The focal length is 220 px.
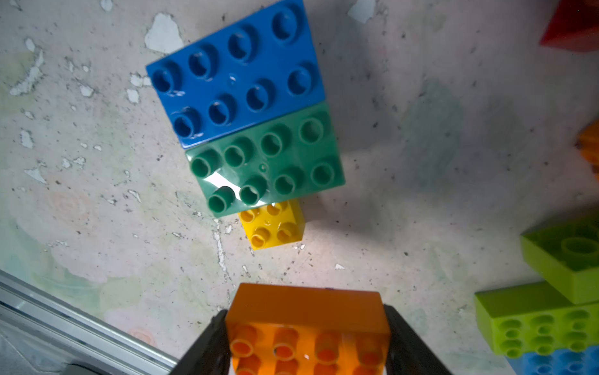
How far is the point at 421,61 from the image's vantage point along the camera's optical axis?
10.6cm

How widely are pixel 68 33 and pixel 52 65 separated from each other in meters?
0.023

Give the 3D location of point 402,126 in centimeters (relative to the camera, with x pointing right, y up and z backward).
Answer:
(5.5, 3.0, -11.6)

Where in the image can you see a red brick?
[577,21]

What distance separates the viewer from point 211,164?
0.297ft

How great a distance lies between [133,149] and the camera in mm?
142

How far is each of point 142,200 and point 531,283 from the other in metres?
0.264

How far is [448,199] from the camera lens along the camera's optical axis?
0.414 feet

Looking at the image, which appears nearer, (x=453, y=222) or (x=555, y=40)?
(x=555, y=40)

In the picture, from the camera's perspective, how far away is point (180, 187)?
14.7 centimetres

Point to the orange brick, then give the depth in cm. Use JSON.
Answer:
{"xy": [303, 304], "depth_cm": 8.6}

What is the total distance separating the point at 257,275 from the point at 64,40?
0.176m

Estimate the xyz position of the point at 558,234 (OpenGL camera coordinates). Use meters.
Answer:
(0.147, -0.025, -0.122)

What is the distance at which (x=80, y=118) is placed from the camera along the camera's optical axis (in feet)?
0.457

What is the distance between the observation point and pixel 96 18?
11.9 centimetres

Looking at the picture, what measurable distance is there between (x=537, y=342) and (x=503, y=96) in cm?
13.5

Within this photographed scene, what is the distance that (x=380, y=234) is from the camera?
14.0 centimetres

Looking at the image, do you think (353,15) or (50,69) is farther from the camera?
(50,69)

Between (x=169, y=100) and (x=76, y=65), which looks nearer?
(x=169, y=100)
